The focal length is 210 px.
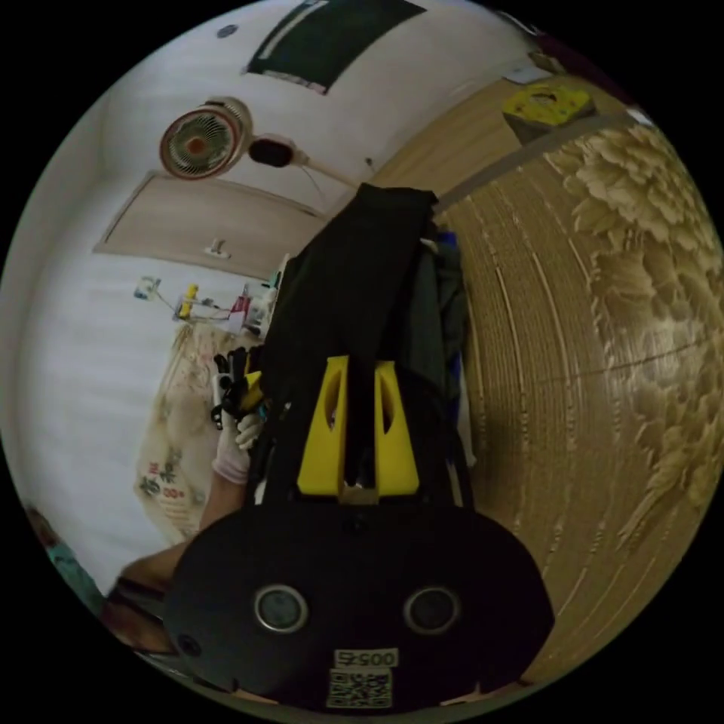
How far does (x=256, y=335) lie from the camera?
1.475 metres

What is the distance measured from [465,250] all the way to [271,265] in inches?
74.70

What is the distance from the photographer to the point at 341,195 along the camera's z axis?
1881 millimetres

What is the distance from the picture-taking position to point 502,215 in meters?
0.242

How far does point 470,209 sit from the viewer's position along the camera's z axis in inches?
11.35

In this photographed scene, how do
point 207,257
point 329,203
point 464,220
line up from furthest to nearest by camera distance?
point 329,203 → point 207,257 → point 464,220

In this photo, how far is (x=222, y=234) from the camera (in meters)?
1.460

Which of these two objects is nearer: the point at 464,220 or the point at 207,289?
the point at 464,220

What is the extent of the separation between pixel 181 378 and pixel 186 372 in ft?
0.189

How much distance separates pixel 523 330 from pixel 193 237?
2.308 m

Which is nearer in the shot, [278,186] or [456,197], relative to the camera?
[456,197]

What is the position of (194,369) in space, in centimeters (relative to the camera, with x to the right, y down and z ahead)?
(-118.3, 1.5, 121.1)

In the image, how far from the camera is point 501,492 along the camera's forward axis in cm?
22.2

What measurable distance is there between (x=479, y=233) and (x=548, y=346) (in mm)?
217

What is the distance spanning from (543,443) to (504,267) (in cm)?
24.9

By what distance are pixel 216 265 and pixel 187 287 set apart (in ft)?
1.024

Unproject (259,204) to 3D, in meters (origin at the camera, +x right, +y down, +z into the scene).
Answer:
(-1.096, -1.726, 1.688)

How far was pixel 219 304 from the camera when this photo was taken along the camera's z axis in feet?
4.720

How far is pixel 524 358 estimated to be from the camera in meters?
0.227

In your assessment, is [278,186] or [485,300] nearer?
[485,300]

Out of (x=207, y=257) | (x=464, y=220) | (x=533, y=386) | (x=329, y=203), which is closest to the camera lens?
(x=533, y=386)

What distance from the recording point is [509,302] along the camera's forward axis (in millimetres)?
246

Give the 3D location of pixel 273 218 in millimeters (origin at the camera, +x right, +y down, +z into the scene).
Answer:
(-940, -1562, 1773)
